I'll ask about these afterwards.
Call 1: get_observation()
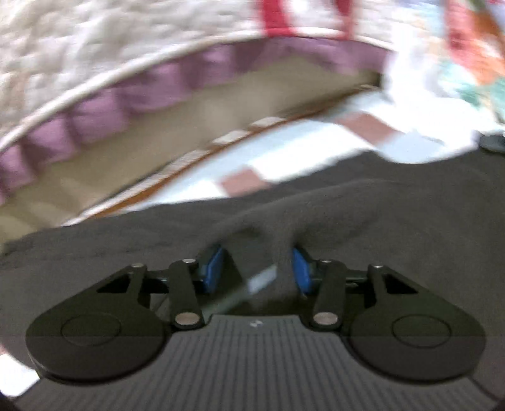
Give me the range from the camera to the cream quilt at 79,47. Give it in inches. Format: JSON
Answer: {"value_in": 5.4}
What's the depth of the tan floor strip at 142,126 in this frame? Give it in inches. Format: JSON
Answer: {"value_in": 9.2}
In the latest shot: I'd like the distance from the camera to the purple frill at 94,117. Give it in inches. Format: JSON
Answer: {"value_in": 7.4}
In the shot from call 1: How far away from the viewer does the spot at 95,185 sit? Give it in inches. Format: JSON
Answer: {"value_in": 9.6}
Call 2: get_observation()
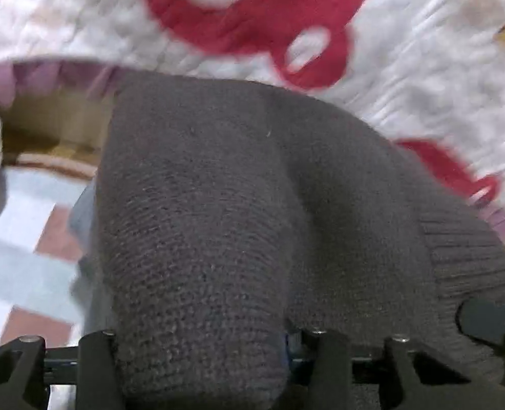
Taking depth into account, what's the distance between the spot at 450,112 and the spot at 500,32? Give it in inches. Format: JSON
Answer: {"value_in": 3.9}
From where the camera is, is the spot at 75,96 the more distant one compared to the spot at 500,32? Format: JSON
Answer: {"value": true}
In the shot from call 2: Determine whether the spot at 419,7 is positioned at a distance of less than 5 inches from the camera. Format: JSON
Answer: {"value": false}
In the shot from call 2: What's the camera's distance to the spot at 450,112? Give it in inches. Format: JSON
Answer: {"value_in": 13.1}
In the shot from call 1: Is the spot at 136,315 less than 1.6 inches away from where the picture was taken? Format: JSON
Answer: {"value": false}
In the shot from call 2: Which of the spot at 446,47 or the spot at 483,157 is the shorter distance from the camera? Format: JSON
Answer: {"value": "spot at 446,47"}
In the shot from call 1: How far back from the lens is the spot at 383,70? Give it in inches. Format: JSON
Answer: {"value_in": 12.9}
